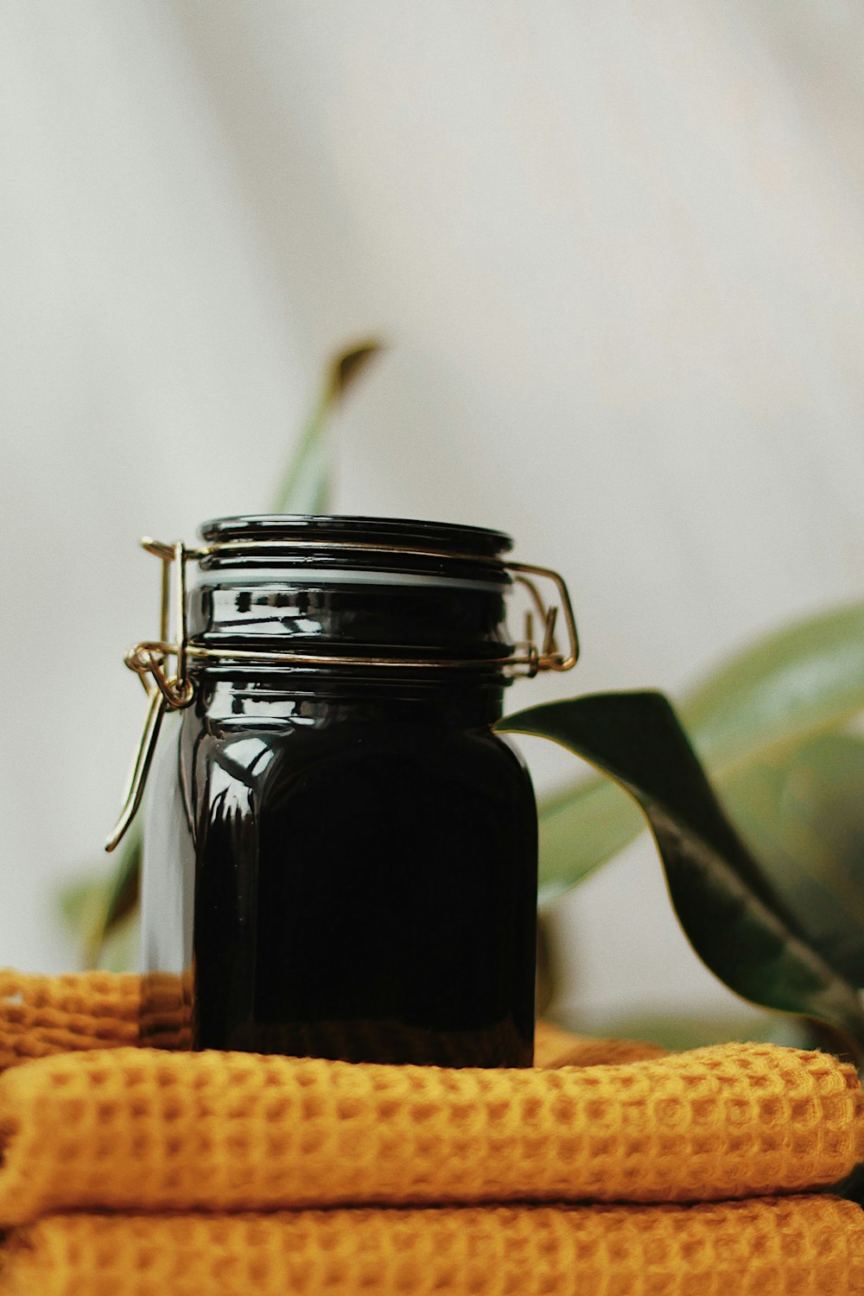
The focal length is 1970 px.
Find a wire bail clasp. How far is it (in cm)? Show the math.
Position in the image: (157, 673)
Opposite edges: (113, 849), (181, 541)
Apparent size = sqrt((181 - 113)**2 + (849 - 541)**2) = 315 px
Actual size ~ 7.2 cm
Depth = focal length * actual size / apparent size = 1970 * 7.2 / 315 = 45.0 cm
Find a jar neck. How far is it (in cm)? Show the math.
Position in the image: (350, 696)
Opposite edges: (197, 691), (503, 699)
Apparent size = sqrt((503 - 197)**2 + (699 - 691)**2) = 306 px
Actual size ~ 6.6 cm
Depth = focal length * actual size / apparent size = 1970 * 6.6 / 306 = 42.5 cm
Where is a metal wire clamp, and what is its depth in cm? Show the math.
Position in the image: (179, 645)
Opposite edges: (129, 665), (568, 599)
Apparent size = sqrt((568 - 129)**2 + (665 - 599)**2) = 444 px
Actual size ~ 10.2 cm
Depth = focal length * actual size / apparent size = 1970 * 10.2 / 444 = 45.3 cm
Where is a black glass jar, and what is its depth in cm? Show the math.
Position in the image: (344, 796)
Opposite edges: (332, 520), (352, 1060)
Apparent size = sqrt((352 - 332)**2 + (1060 - 520)**2) = 540 px
Actual size ~ 11.6 cm
Depth = focal length * actual size / apparent size = 1970 * 11.6 / 540 = 42.3 cm
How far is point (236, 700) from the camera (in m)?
0.433
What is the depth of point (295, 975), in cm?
40.8
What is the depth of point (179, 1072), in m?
0.380
